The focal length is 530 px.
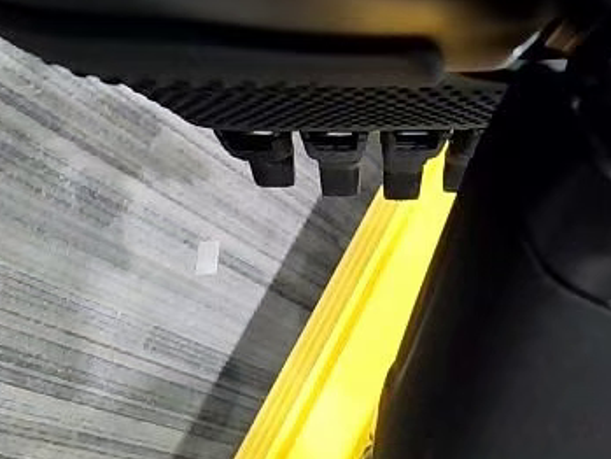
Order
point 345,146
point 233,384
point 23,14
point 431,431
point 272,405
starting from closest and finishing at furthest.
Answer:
point 23,14, point 431,431, point 345,146, point 272,405, point 233,384

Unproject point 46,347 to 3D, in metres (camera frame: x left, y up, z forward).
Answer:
(0.254, -0.117, 0.564)

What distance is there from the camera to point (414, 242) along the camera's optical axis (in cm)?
51.7

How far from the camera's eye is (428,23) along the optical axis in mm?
53

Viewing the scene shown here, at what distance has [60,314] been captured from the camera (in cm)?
56.5

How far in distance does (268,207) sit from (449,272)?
0.593 meters

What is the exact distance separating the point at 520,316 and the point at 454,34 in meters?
0.036

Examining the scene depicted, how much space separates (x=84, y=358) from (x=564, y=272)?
0.596 metres

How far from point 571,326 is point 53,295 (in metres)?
0.572

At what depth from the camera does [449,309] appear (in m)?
0.076

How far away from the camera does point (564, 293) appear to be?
6.2cm

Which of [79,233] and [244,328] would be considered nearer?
[79,233]

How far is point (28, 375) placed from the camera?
0.560 meters

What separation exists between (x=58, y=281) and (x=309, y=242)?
0.947 feet

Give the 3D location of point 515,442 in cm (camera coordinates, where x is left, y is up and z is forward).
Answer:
(-3.1, -3.1, 7.4)

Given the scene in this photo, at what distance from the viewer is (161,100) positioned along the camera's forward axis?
0.095 m

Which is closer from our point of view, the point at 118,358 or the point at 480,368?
the point at 480,368

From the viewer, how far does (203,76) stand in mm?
68

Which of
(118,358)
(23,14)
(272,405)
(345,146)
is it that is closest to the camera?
(23,14)

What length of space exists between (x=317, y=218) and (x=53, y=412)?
363 millimetres

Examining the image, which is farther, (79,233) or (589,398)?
(79,233)

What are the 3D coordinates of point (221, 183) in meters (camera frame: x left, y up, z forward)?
(0.095, 0.055, 0.630)

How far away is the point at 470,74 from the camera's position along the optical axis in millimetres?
75
